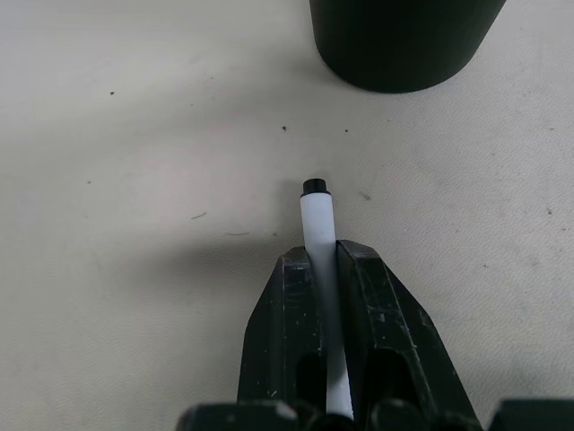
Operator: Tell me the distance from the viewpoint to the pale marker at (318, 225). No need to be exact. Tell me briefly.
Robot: The pale marker at (318, 225) lies at roughly 4 inches from the camera.
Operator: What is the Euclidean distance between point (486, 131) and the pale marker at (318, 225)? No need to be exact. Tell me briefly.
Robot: Straight-line distance, point (486, 131) to the pale marker at (318, 225): 3 inches.
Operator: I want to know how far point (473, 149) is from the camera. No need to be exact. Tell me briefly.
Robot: Relative to the camera, point (473, 149) sits at a depth of 4 inches.
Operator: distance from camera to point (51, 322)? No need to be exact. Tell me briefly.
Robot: The distance between the lens and point (51, 322) is 4 inches.
